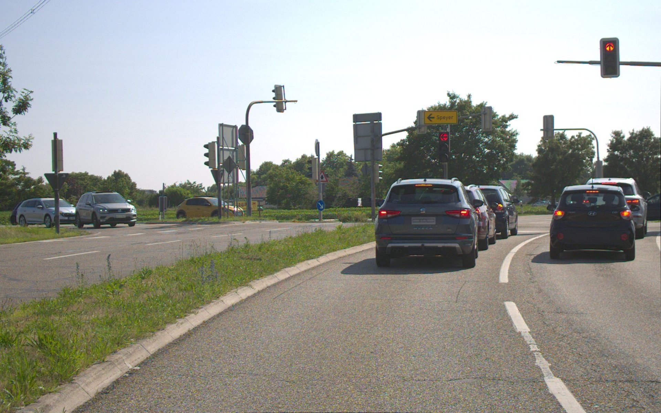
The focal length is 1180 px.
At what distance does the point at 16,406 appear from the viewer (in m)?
7.17

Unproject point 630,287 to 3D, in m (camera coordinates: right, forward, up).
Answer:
(4.38, 17.10, -1.23)

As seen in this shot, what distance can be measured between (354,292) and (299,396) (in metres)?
7.88

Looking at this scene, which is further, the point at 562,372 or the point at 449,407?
the point at 562,372

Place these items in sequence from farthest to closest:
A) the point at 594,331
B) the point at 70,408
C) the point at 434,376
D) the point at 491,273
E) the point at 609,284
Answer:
1. the point at 491,273
2. the point at 609,284
3. the point at 594,331
4. the point at 434,376
5. the point at 70,408

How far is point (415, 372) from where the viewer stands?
936cm

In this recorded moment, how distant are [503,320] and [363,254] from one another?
467 inches

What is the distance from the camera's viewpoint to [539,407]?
7.94 m

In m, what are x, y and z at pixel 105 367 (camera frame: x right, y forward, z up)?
(-1.68, 8.93, -1.24)

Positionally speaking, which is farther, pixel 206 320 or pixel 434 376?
pixel 206 320

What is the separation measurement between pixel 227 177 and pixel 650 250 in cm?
2715

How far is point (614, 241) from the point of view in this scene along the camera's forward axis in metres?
22.8

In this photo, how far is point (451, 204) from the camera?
2055cm

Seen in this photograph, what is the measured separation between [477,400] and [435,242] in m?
12.3

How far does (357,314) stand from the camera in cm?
1331

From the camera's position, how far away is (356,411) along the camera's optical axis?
7.73 metres

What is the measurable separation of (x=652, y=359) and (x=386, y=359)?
2.32 metres

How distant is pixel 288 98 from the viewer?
57.9 m

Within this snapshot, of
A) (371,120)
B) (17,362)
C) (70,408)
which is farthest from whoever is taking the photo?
(371,120)

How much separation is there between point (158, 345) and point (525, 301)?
605 centimetres

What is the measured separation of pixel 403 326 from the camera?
12.2m

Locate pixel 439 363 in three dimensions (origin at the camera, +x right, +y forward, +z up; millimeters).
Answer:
(924, 9794, -1333)

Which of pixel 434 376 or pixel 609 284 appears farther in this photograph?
pixel 609 284
